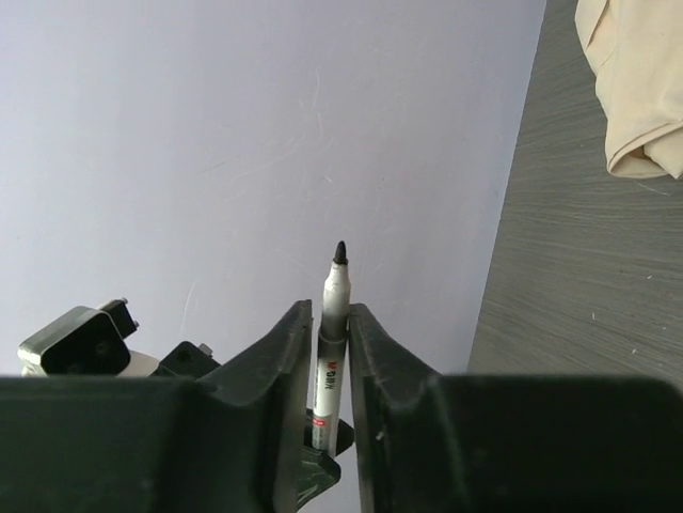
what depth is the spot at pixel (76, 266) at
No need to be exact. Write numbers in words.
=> Six hundred sixteen millimetres
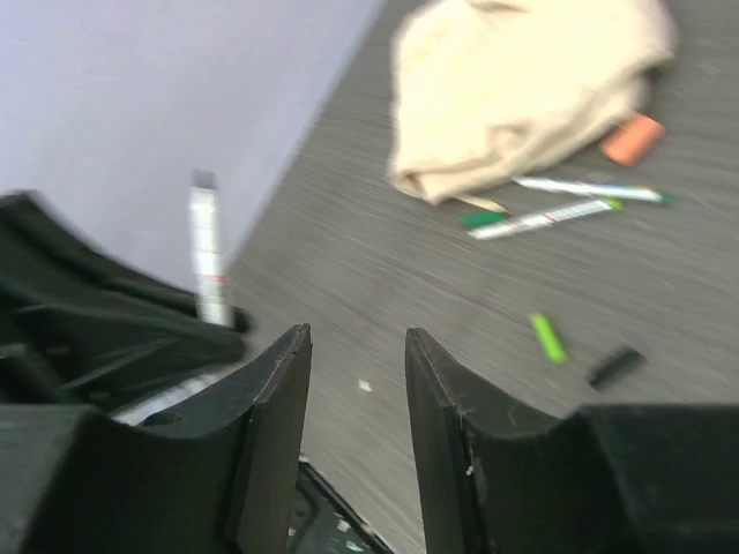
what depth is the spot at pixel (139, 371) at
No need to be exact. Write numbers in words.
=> Two hundred ten millimetres
